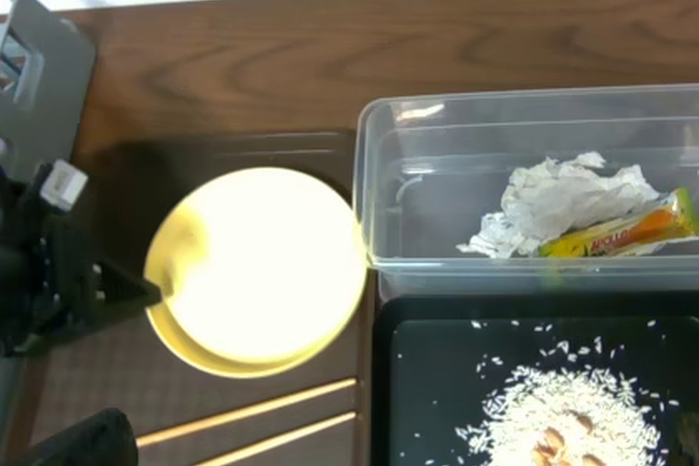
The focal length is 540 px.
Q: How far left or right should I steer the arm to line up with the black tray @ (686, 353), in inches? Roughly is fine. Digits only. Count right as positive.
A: +9
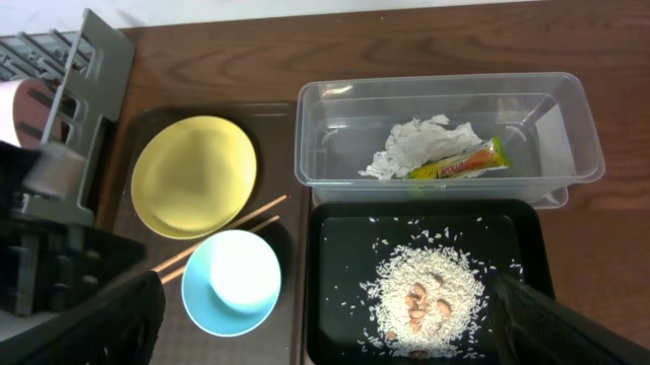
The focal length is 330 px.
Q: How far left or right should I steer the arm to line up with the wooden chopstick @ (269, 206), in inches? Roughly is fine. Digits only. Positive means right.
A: -3
